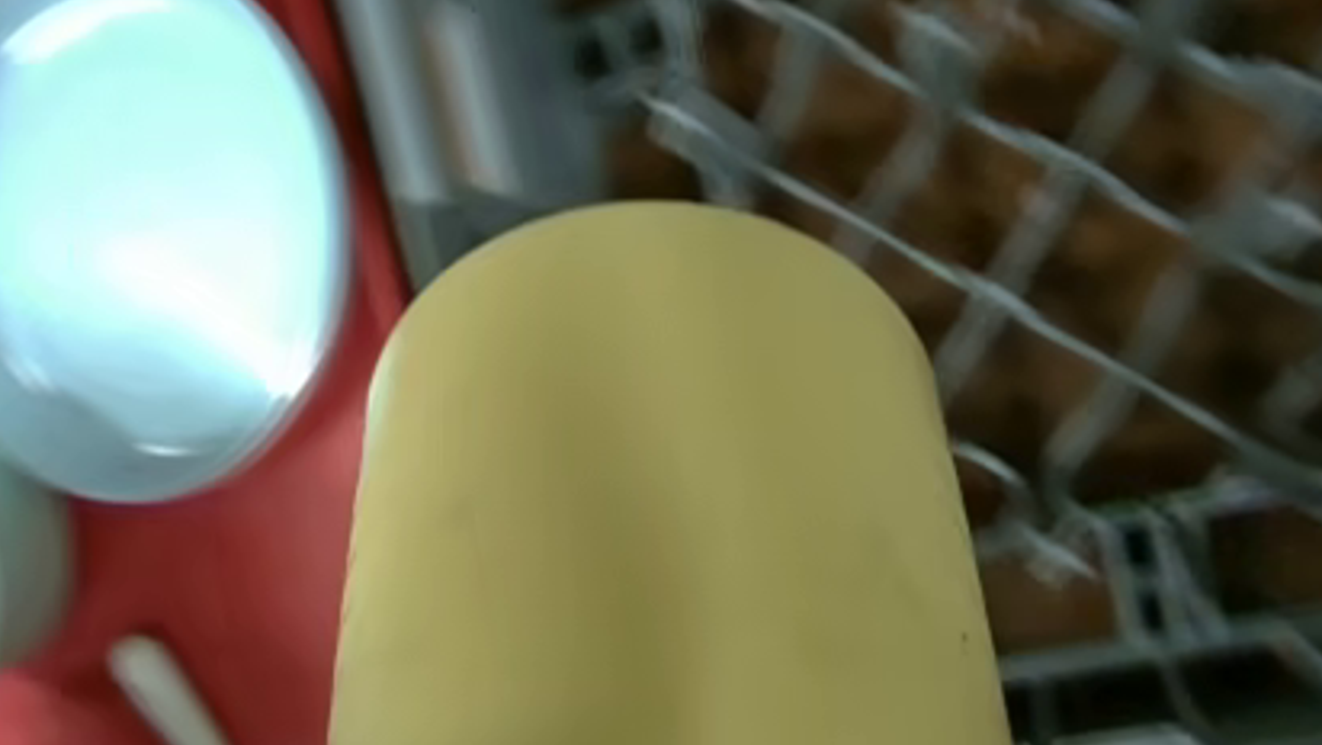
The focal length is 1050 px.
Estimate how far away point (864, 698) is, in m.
0.079
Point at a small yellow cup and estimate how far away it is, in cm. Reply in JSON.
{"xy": [672, 598], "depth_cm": 7.9}
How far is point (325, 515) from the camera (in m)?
0.357
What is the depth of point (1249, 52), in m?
0.253
